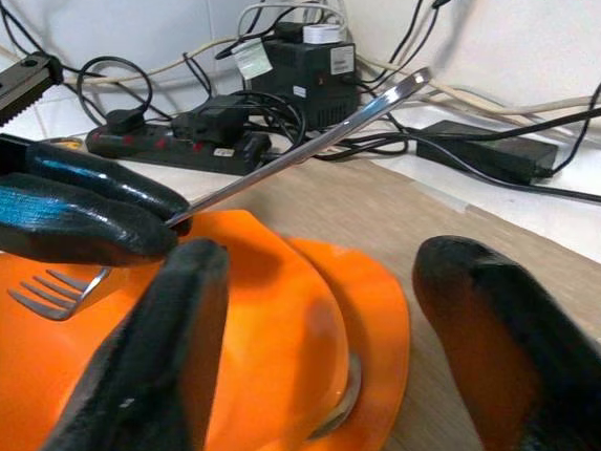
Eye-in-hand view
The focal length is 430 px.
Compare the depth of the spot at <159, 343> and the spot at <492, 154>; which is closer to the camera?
The spot at <159, 343>
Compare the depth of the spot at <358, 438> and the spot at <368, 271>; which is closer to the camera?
The spot at <358, 438>
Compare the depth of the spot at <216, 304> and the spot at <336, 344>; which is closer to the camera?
The spot at <216, 304>
